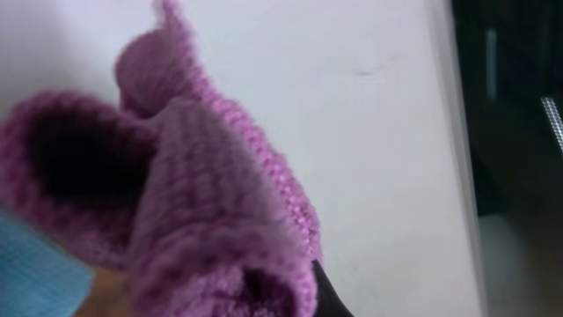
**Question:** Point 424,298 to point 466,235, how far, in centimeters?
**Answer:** 27.9

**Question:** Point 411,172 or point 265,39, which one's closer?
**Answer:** point 265,39

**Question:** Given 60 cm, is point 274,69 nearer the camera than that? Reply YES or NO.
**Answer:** YES

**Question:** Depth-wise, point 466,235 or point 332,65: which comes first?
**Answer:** point 332,65

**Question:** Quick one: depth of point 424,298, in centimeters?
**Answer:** 68.2

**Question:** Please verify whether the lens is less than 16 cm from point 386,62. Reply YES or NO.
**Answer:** NO

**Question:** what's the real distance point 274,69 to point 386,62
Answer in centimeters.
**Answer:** 10.3

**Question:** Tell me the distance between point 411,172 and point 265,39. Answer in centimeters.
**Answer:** 24.7

